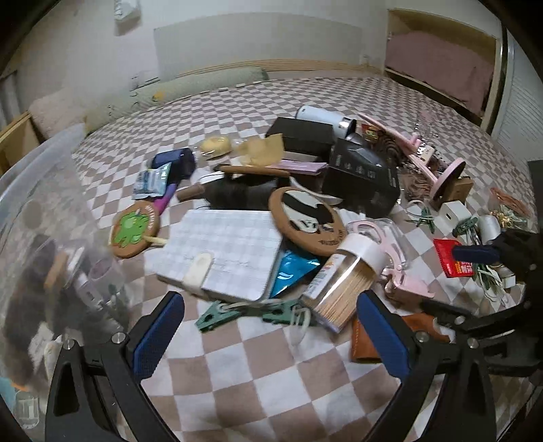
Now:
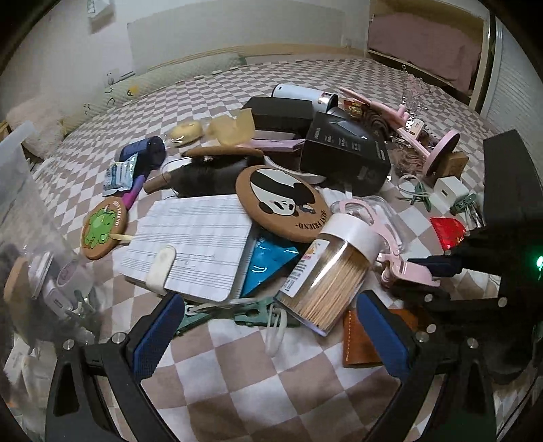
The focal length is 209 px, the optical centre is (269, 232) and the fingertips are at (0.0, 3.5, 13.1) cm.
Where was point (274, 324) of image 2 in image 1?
[296, 323]
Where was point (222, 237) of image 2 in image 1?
[255, 247]
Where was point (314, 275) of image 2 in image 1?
[331, 282]
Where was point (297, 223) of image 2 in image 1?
[319, 240]
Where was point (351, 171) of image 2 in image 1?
[365, 195]
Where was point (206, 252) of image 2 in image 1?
[240, 259]
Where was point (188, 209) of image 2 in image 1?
[222, 220]
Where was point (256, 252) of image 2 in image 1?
[283, 262]
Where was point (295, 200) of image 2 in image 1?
[317, 220]
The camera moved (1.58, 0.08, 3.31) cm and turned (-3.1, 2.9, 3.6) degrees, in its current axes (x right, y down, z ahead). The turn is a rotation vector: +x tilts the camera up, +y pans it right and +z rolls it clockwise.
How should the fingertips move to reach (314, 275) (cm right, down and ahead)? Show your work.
In image 1: (331, 282)
Lens distortion: small
With the camera's turn undone = (331, 282) rotated by (3.1, -2.9, -3.6) degrees = (322, 266)
Disparity in y = 266 - 275 = -9 px, too small to triangulate
Depth by eye: about 13.6 cm
Right of the camera = (x - centre x) * depth / focal length = (314 - 269) * 13.6 / 209 = 2.9 cm
Down from the camera = (y - centre y) * depth / focal length = (275 - 232) * 13.6 / 209 = 2.8 cm
Offset = (right, down, depth) - fingertips = (2.9, 2.8, 13.6) - (0.0, 3.5, 13.1) = (2.9, -0.7, 0.5) cm
Between the fingers? maybe
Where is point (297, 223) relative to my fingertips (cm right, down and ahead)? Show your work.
In image 1: (319, 240)
Lens distortion: too large to triangulate
Depth by eye: about 16.7 cm
Right of the camera = (x - centre x) * depth / focal length = (297 - 269) * 16.7 / 209 = 2.2 cm
Down from the camera = (y - centre y) * depth / focal length = (223 - 232) * 16.7 / 209 = -0.7 cm
Offset = (right, down, depth) - fingertips = (2.2, -0.7, 16.7) - (0.0, 3.5, 13.1) = (2.2, -4.2, 3.6) cm
Between the fingers? no
